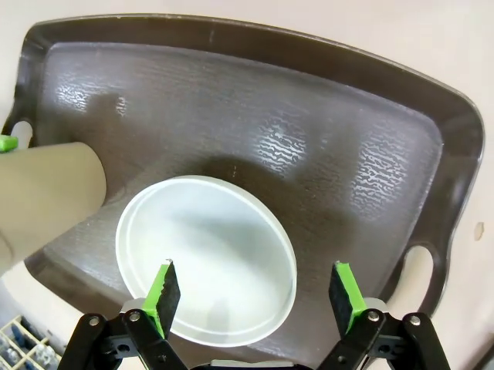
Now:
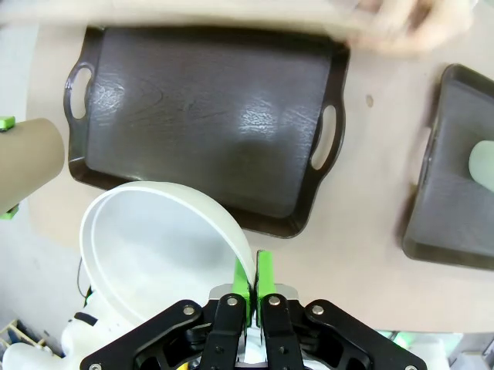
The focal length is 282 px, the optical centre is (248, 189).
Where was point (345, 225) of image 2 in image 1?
out of view
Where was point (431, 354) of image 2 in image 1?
out of view
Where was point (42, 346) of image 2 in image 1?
[45, 345]
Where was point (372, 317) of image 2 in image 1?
out of view
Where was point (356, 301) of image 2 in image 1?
out of view
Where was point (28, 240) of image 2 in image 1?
hidden
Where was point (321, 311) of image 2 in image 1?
on the gripper
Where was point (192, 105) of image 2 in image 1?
hidden
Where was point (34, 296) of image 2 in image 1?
[38, 297]
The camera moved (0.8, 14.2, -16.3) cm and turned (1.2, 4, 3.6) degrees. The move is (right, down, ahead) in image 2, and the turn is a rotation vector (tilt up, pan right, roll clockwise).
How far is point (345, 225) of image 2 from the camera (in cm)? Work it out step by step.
In image 1: out of view, so can't triangulate
Estimated depth ≈ 38.6 cm
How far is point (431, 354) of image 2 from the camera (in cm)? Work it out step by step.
In image 1: out of view, so can't triangulate
Estimated depth ≈ 51.6 cm
